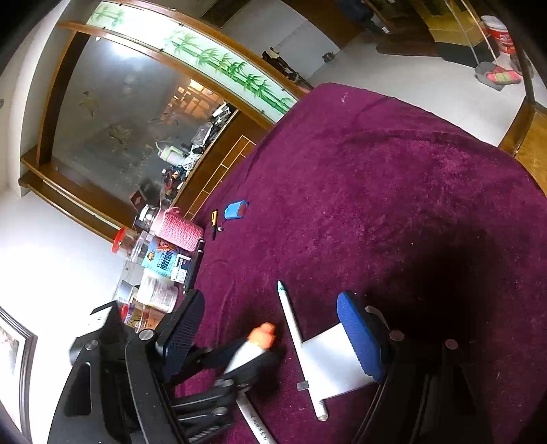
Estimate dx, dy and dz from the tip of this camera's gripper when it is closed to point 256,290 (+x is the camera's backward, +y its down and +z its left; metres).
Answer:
(-0.129, 0.032, 0.018)

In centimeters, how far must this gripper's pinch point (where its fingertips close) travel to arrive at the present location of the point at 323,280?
7.2

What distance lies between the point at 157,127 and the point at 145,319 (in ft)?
3.92

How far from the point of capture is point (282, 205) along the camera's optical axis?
0.30 m

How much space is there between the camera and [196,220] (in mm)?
710

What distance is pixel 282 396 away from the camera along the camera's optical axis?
14.7 centimetres

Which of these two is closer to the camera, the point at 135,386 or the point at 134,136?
the point at 135,386

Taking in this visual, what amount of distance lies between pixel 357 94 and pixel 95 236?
7.212ft

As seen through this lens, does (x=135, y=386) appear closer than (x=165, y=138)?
Yes

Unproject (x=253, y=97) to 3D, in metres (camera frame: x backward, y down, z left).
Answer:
(-1.025, -0.803, 0.098)

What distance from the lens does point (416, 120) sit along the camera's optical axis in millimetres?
151

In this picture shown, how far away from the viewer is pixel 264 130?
1.07 m

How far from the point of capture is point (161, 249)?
1.786 feet

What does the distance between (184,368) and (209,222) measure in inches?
18.10

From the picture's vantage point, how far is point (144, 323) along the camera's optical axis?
0.44m

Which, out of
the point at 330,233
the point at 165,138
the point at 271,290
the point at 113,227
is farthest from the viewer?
the point at 113,227

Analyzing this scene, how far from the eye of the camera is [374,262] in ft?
0.49

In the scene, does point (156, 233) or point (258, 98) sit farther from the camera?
point (258, 98)

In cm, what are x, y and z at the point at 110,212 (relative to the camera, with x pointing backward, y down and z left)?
(-133.9, -18.7, 129.4)

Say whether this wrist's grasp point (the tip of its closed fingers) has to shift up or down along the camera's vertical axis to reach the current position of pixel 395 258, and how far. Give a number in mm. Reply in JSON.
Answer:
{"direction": "up", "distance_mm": 19}

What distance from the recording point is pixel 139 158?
3.969 feet

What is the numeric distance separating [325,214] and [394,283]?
0.368ft

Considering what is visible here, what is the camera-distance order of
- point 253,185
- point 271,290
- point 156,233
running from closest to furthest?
point 271,290 → point 253,185 → point 156,233

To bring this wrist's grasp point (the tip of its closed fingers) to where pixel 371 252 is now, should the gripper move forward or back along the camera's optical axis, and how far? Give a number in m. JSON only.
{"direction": "forward", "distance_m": 0.027}

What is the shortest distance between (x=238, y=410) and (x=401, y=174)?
29.5 cm

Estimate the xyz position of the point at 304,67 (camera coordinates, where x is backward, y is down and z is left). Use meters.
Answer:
(-3.046, -3.226, -0.659)

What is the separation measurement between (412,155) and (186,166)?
3.999ft
